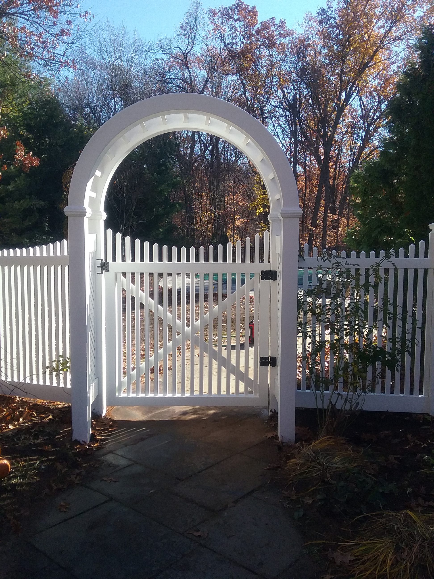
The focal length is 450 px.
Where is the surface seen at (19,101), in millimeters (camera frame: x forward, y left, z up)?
(15891, 7030, 6688)

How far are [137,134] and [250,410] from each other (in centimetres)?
308

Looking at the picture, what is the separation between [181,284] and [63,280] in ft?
4.30

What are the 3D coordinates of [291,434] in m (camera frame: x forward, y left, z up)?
(3.94, -0.65, -1.28)

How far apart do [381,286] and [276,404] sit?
1.59 m

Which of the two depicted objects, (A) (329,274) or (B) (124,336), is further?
(B) (124,336)

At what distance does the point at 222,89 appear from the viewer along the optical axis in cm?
2045

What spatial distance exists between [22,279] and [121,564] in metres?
3.55

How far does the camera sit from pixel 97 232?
4.48 m

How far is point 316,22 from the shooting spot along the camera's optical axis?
65.0ft

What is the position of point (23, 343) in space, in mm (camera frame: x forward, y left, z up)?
(5020, 2173, -609)

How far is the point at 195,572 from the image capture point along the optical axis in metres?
2.35

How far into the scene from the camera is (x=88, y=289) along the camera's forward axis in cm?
399

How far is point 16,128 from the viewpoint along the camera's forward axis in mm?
16875

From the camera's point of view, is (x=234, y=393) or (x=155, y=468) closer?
(x=155, y=468)

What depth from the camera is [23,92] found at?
47.4 ft

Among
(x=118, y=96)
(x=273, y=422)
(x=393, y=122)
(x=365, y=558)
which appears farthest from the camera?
(x=118, y=96)

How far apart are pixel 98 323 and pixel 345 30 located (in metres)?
19.6

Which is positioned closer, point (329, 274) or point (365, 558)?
point (365, 558)

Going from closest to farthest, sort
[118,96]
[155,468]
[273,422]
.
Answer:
[155,468], [273,422], [118,96]

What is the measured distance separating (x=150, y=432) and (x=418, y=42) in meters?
5.88

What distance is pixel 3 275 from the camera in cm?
509

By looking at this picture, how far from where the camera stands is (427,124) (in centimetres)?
566
